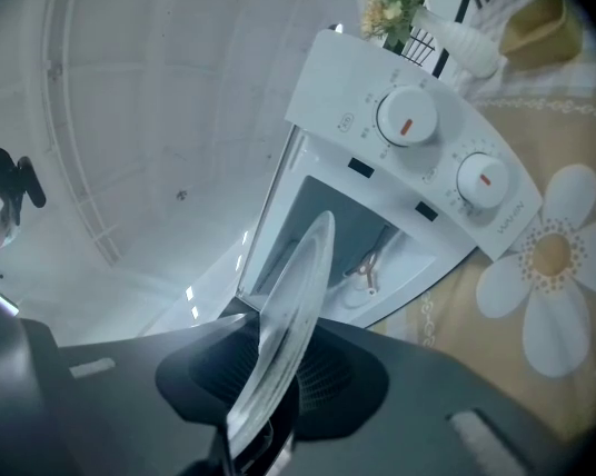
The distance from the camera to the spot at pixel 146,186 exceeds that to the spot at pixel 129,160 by 0.39 metres.
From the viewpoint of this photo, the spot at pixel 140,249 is 2.03 metres away.
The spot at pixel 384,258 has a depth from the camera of 0.28 metres.
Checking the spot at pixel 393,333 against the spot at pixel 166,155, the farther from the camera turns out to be the spot at pixel 166,155.
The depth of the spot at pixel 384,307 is 0.24 metres.
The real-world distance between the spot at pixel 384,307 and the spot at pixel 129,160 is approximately 2.80 metres.
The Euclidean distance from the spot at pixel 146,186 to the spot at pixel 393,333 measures 2.96 metres.
